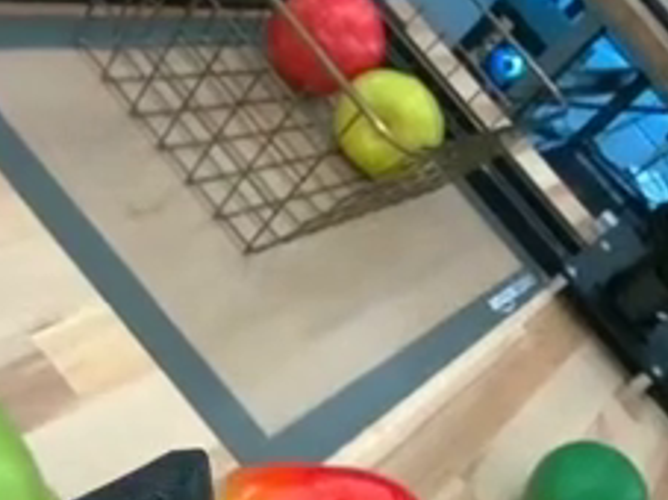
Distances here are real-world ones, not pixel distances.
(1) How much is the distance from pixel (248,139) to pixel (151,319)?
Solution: 19.6 centimetres
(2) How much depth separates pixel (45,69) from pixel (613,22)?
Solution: 151.1 centimetres
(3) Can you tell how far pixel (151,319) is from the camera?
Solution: 47.1 centimetres
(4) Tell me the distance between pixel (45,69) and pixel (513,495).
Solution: 35.9 centimetres
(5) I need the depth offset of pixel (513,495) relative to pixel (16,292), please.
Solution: 13.2 centimetres
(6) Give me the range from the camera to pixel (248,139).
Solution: 63.4 centimetres
